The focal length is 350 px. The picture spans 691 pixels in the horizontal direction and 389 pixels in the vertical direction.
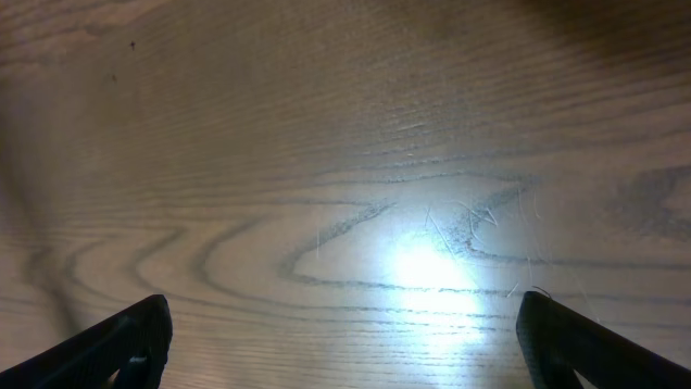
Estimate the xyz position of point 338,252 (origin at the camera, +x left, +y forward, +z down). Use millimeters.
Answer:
(5, 263, 43)

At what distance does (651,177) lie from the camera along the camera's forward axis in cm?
18.2

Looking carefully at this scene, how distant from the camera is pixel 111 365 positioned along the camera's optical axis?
72 mm

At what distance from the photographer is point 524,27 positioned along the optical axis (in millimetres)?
185

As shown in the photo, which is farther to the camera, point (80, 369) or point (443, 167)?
point (443, 167)

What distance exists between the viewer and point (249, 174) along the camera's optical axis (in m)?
0.275

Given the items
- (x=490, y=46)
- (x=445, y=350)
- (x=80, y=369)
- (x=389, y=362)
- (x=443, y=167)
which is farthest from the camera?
(x=389, y=362)

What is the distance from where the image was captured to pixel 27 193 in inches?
15.62

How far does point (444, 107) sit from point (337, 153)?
0.252 feet

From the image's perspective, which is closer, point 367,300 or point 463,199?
point 463,199

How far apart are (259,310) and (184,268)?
8.6 centimetres

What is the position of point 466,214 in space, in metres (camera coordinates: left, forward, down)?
(-0.076, 0.222, 0.013)

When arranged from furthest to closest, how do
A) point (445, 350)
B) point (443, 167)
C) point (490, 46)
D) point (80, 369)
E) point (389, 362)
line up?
1. point (389, 362)
2. point (445, 350)
3. point (443, 167)
4. point (490, 46)
5. point (80, 369)

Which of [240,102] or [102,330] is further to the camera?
[240,102]

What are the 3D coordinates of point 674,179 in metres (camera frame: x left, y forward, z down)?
(-0.166, 0.179, -0.007)

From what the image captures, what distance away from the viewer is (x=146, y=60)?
284mm

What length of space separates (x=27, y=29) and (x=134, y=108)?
0.143 metres

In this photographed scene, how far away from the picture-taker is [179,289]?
341mm

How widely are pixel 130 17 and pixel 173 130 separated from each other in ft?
0.310

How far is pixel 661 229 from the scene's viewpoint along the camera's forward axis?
186 mm

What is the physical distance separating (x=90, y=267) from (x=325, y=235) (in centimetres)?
30.2

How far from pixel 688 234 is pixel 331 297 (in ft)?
0.714

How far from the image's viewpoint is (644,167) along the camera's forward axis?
0.597 ft
